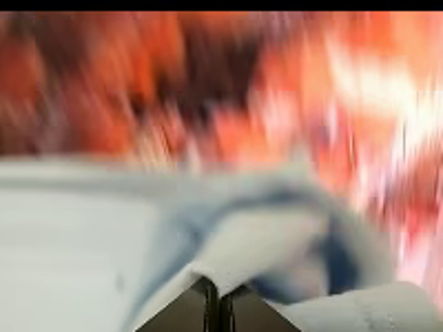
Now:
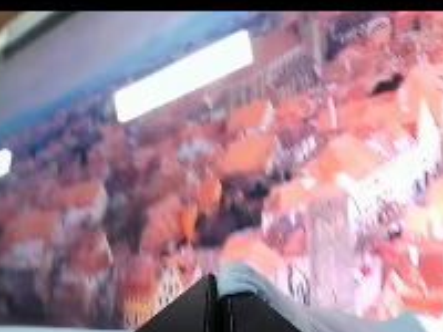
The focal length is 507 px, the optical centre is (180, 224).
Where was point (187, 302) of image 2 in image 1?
on the gripper
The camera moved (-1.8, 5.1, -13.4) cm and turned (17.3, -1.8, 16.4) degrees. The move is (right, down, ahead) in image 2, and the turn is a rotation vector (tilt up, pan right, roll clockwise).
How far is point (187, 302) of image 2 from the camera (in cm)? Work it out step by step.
Same point in image 1: it moves with the camera, so can't triangulate
Depth by eye ≈ 14.9 cm
